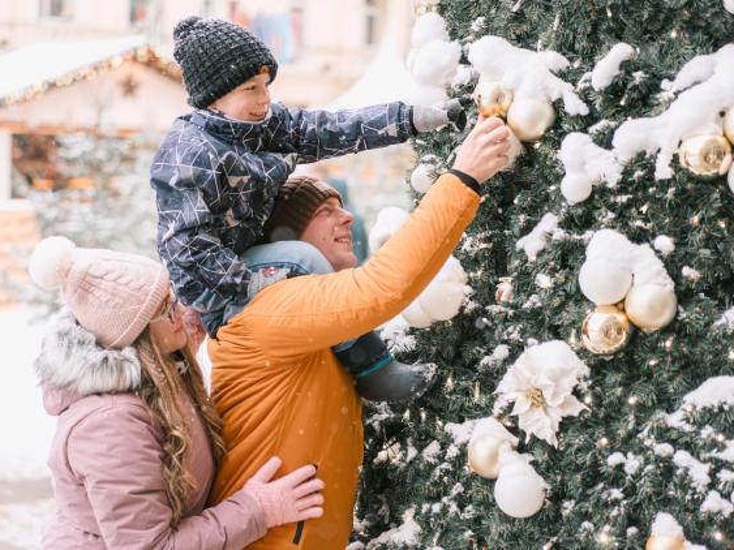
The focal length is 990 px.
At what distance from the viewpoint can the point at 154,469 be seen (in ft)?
5.44

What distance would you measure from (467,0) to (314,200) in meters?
0.46

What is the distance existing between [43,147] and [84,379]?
12.8 m

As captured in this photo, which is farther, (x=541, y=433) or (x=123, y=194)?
(x=123, y=194)

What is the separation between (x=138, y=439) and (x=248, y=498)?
23 cm

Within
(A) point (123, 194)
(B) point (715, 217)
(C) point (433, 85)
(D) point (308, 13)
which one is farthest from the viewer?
(D) point (308, 13)

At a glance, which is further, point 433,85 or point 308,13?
point 308,13

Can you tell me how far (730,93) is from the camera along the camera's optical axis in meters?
1.47

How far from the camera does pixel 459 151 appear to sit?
5.39ft

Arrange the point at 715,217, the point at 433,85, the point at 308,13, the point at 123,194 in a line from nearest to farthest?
the point at 715,217 → the point at 433,85 → the point at 123,194 → the point at 308,13

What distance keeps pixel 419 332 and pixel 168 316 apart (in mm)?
478

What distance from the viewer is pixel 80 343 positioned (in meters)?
1.73

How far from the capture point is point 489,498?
5.74 ft

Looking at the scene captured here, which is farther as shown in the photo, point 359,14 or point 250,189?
point 359,14

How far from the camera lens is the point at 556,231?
5.36 feet

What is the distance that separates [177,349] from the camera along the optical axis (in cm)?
188

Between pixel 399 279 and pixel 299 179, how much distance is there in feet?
1.48

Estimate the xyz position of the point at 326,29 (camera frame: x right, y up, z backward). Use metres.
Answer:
(-0.79, 4.82, -19.42)

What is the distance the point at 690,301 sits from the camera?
60.9 inches

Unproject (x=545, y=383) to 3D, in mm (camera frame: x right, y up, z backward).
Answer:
(292, -178, -1633)

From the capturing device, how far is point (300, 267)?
1.72m

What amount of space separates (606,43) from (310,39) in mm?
18286

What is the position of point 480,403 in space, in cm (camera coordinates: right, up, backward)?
(20, -23, -178)
